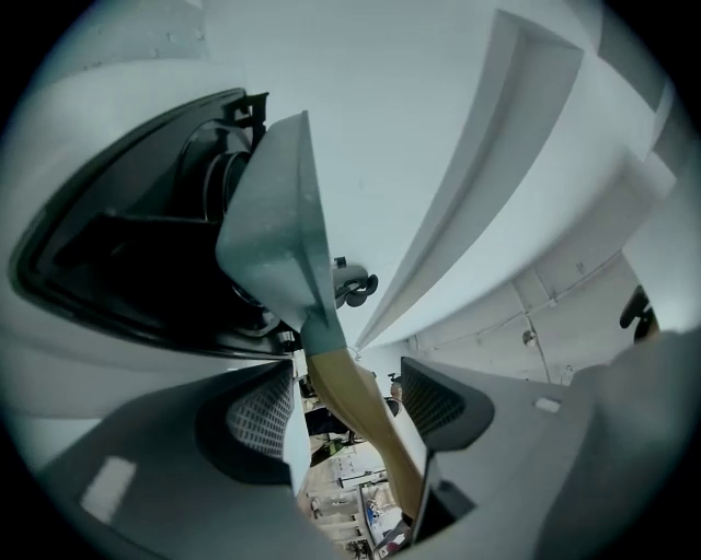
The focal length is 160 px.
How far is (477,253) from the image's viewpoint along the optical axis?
55.0 cm

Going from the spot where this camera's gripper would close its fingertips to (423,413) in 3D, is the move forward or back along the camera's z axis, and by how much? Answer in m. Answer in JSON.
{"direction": "back", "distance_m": 0.044}

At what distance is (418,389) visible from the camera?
0.231ft

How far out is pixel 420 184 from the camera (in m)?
0.424

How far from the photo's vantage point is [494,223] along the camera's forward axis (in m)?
0.449

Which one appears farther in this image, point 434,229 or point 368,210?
point 434,229

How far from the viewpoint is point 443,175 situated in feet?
1.310

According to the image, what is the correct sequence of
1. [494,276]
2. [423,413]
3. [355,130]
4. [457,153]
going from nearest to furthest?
[423,413], [355,130], [457,153], [494,276]

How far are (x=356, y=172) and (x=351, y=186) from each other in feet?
0.143

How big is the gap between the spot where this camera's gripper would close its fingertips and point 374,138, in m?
0.427

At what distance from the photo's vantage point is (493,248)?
0.506 metres

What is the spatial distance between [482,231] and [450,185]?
22.5 cm

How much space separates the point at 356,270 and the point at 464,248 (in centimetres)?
49.6

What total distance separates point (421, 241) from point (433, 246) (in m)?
0.096

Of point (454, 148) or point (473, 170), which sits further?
point (473, 170)

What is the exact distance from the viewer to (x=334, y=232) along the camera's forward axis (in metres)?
0.559

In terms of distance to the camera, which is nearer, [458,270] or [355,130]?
[355,130]

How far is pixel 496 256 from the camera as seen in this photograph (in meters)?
0.566

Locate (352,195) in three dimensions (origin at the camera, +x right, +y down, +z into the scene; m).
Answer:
(0.009, -0.242, 0.438)

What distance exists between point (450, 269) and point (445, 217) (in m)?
0.257

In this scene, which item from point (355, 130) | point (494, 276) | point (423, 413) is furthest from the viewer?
point (494, 276)

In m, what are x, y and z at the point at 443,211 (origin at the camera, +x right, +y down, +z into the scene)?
(0.341, -0.250, 0.527)

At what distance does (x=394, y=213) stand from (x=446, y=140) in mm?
266

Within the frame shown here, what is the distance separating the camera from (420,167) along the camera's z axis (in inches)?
14.87

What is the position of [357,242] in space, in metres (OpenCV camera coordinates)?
(0.033, -0.147, 0.622)

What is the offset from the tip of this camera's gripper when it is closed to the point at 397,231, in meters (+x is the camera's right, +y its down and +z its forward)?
(0.173, -0.239, 0.486)
